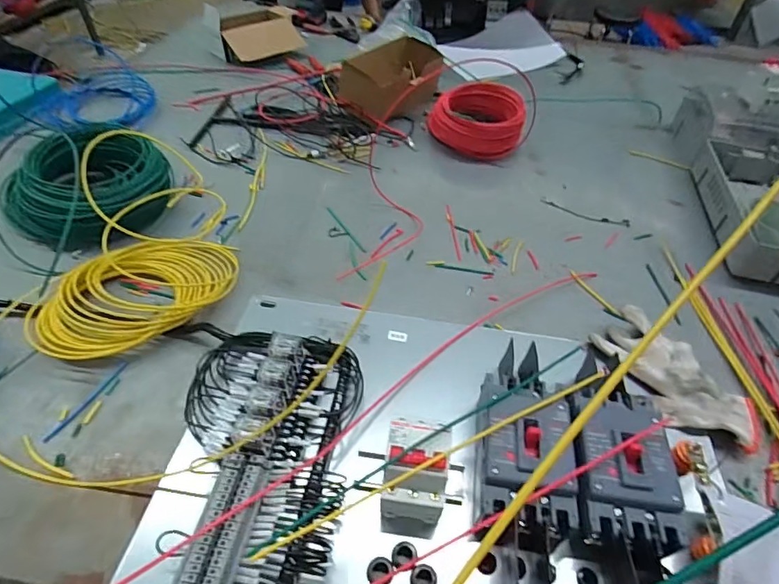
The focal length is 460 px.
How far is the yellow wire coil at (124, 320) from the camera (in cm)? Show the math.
Endpoints: (29, 342), (233, 249)
Actual size ≈ 27.7 cm
Size in pixels = sqrt((233 - 29)^2 + (342 - 249)^2) = 224 px
Distance from the camera = focal length * actual size / size in pixels = 460 * 27.7 / 224 = 56.9 cm
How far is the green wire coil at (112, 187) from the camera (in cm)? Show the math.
Endpoints: (1, 188), (172, 187)
Actual size ≈ 24.8 cm
Size in pixels = sqrt((172 - 1)^2 + (188 - 187)^2) = 171 px
Distance from the camera = focal length * actual size / size in pixels = 460 * 24.8 / 171 = 66.7 cm
